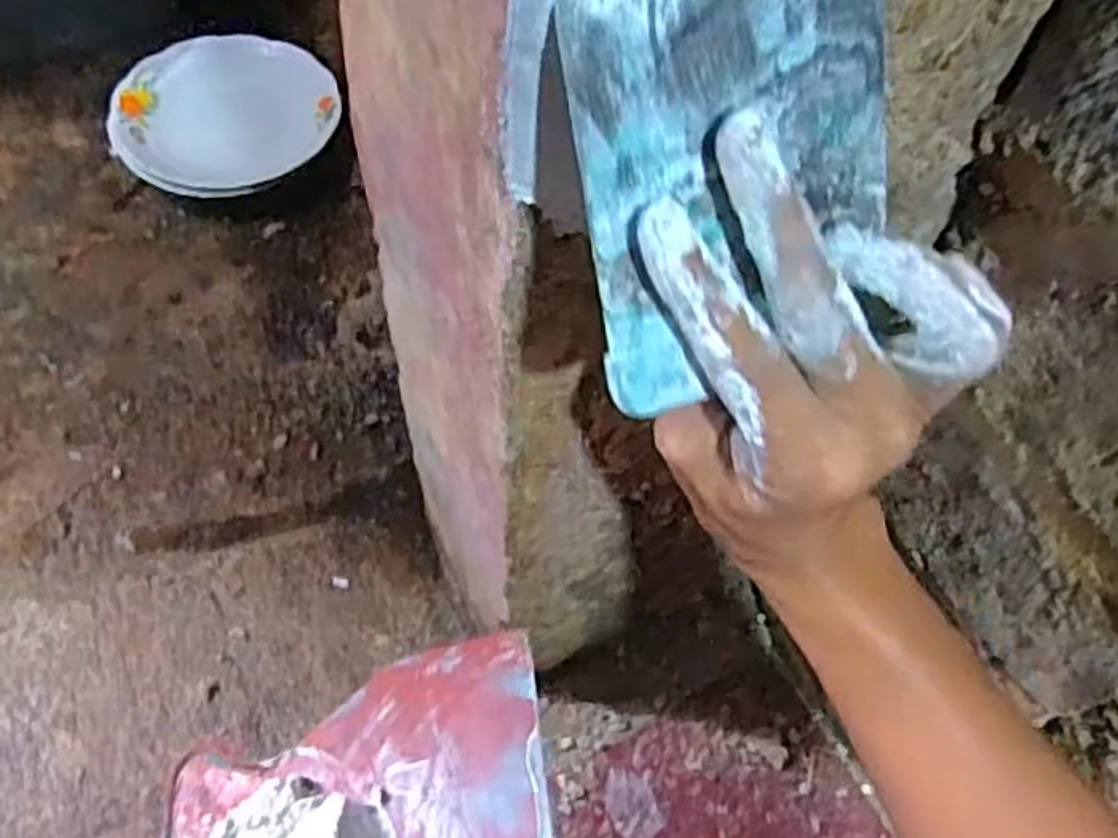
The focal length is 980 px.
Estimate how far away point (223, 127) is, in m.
0.94
